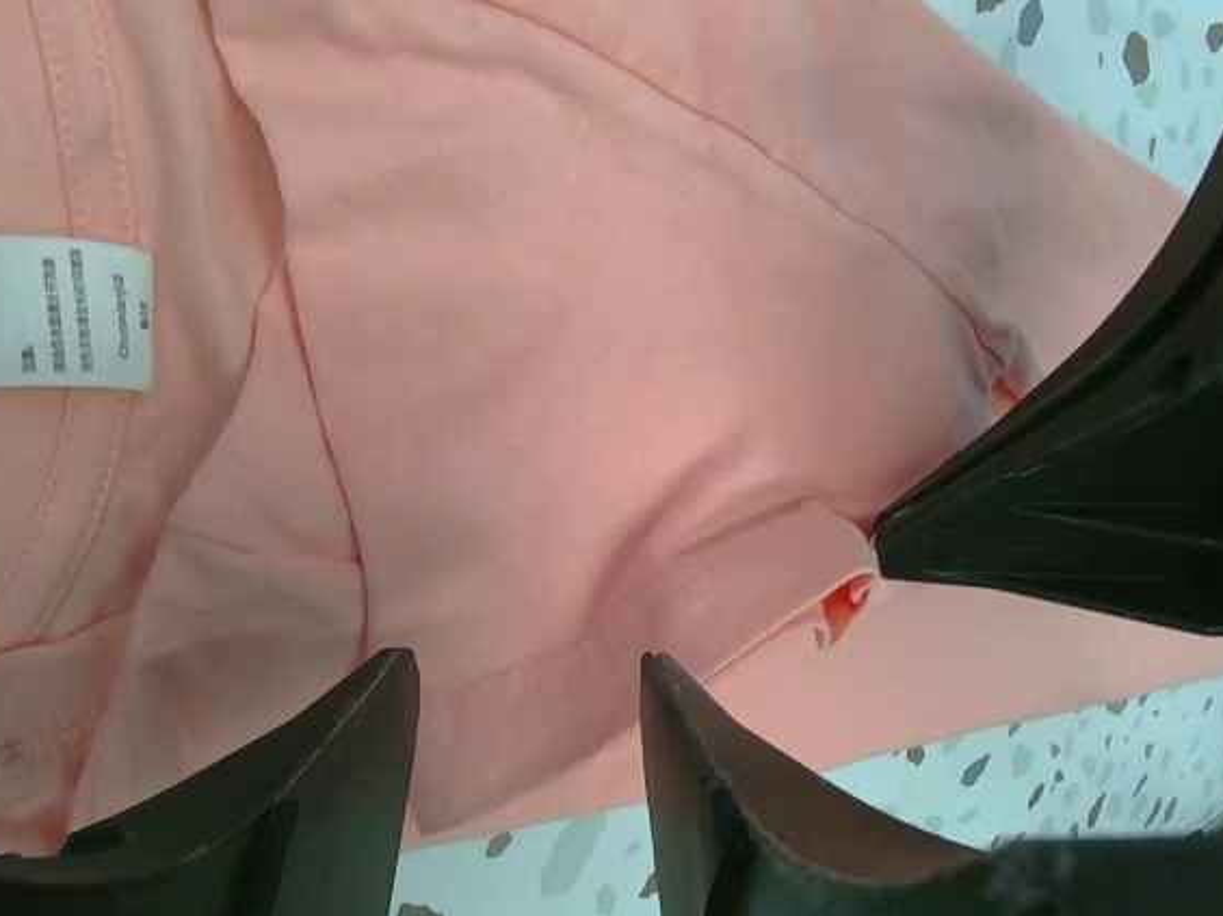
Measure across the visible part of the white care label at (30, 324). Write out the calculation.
Real span ≈ 2.5 cm
Edge pixels: (30, 387), (32, 238)
Span in pixels = √((32 - 30)² + (387 - 238)²) = 149 px
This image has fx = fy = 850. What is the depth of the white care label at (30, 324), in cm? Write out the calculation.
Distance from the camera = focal length × real span / span in pixels = 850 × 2.5 / 149 = 14.3 cm
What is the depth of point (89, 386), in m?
0.15
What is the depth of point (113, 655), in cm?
15.9
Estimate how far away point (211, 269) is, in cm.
16.0
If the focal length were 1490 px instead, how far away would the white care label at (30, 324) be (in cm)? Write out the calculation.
Distance from the camera = focal length × real span / span in pixels = 1490 × 2.5 / 149 = 25.0 cm
